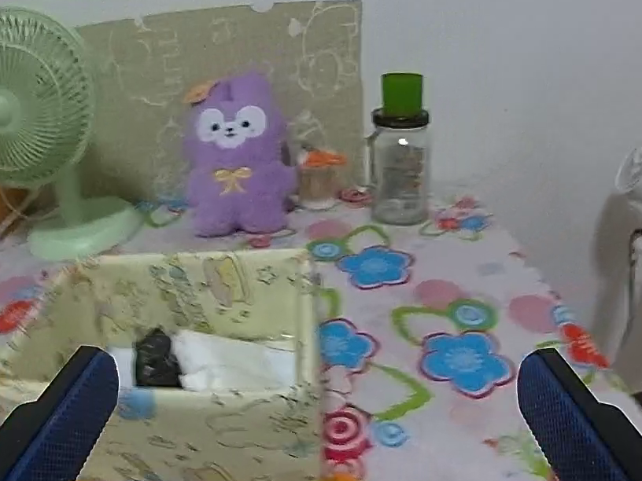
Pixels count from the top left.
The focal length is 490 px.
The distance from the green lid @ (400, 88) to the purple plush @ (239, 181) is 224 millimetres.
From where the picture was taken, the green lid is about 554 millimetres away.
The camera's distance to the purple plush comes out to 588 millimetres.
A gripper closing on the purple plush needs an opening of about 120 millimetres.
